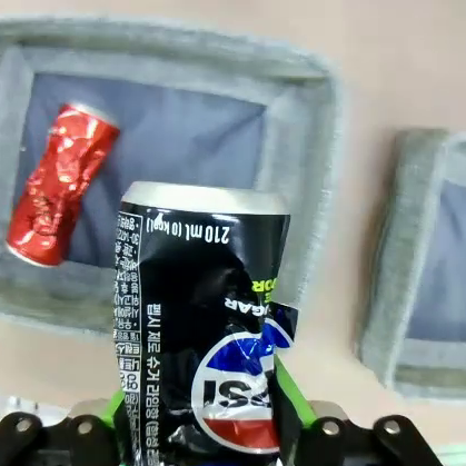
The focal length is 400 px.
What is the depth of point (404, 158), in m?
0.300
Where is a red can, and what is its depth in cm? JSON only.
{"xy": [82, 134], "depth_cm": 27.5}
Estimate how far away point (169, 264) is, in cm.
10.4
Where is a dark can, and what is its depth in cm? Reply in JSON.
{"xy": [198, 249], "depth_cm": 10.2}
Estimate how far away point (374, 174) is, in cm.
32.5
